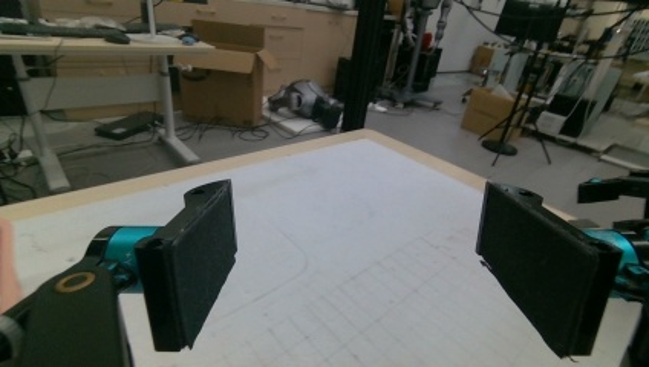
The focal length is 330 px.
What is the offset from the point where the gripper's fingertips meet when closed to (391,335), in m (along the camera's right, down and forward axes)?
(0.046, 0.120, 0.163)

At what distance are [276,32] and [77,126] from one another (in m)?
1.58

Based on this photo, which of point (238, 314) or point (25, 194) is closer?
point (238, 314)

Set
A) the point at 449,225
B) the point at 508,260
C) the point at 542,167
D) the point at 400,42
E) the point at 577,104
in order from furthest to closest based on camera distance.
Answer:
the point at 400,42 → the point at 577,104 → the point at 542,167 → the point at 449,225 → the point at 508,260

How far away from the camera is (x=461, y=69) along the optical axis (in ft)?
15.73

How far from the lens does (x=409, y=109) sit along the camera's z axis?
10.703ft

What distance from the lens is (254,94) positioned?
89.48 inches

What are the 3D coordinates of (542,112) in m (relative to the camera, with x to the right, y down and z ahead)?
(1.900, -0.621, 2.880)

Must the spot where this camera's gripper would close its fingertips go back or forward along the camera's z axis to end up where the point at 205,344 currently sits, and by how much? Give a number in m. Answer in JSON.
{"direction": "forward", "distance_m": 0.136}

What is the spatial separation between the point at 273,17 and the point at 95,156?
65.83 inches

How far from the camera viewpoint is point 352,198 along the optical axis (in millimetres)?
466

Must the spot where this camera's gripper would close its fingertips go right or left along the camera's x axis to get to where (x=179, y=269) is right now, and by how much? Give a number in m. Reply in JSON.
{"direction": "left", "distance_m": 0.039}

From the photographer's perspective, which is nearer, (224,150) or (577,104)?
(224,150)

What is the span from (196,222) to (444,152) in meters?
2.46

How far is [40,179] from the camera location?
150.7cm

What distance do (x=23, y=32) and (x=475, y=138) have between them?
280.7cm

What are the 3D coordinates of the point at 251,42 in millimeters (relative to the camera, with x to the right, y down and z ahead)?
(-507, -982, 2297)

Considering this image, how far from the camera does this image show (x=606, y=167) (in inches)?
97.13

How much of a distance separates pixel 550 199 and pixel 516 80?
1.77 meters

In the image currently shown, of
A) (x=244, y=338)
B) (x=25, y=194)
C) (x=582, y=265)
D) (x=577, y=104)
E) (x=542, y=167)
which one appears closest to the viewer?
(x=582, y=265)

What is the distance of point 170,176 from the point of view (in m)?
0.49

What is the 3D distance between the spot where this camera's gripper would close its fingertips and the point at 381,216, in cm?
32.8

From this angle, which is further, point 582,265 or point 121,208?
point 121,208

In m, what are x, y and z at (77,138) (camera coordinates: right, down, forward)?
(-1.474, -0.269, 1.961)

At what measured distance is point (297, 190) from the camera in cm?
46.8

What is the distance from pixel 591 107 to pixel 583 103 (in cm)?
12.0

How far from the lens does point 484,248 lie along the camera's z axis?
0.321 ft
